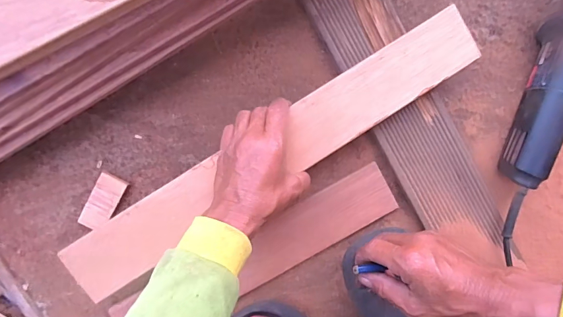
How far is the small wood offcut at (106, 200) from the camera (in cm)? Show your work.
Endpoints: (115, 176), (89, 228)
Actual span ≈ 6.8 cm
Span in the image = √((115 − 89)² + (228 − 176)²) = 58 px
Focal length ≈ 380 px
Distance from the camera = focal length × actual span ÷ span in the image = 380 × 6.8 ÷ 58 = 44.6 cm
